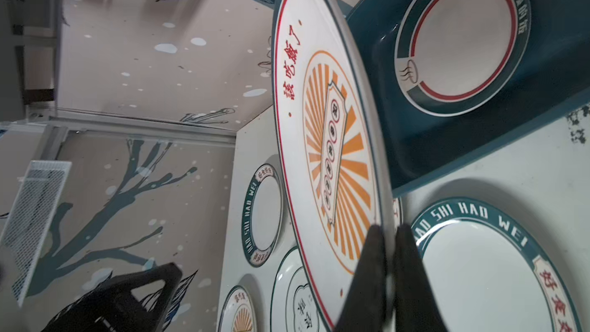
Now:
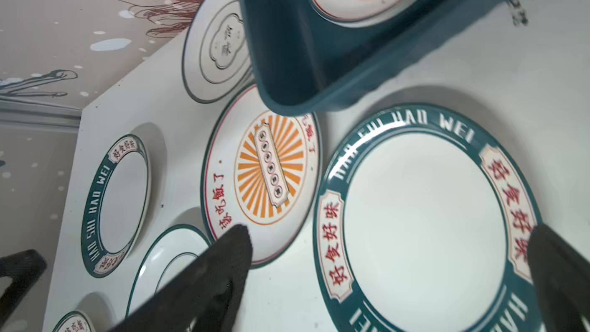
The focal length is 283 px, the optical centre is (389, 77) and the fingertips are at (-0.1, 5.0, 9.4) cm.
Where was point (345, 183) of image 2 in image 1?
[421, 251]
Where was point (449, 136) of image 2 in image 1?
[507, 235]
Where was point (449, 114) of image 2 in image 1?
[506, 218]
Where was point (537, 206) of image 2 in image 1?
[579, 323]
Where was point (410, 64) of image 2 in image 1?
[475, 160]
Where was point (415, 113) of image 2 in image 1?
[478, 208]
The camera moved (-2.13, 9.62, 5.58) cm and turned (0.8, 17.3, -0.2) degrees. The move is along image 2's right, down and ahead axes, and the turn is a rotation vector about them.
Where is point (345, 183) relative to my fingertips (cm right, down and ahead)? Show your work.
Same point in image 1: (421, 251)
Lens distortion: small, but non-square pixels can throw off triangulation
Depth by eye ≈ 25.3 cm
Right of the camera ≈ -3.9 cm
Down from the camera ≈ 8.9 cm
From the fingertips = (right, down, depth) − fingertips = (-3.9, 8.9, 25.3) − (-0.1, 5.0, 9.4) = (-3.8, 3.9, 15.9) cm
Between the fingers? no
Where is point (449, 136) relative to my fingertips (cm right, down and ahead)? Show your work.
Same point in image 1: (507, 235)
Lens distortion: small, but non-square pixels can throw off triangulation
Depth by eye ≈ 22.0 cm
Right of the camera ≈ 4.7 cm
Down from the camera ≈ 4.4 cm
From the fingertips = (right, down, depth) − fingertips = (4.7, 4.4, 22.0) − (-0.1, 5.0, 9.4) = (4.8, -0.6, 12.6) cm
Between the fingers? no
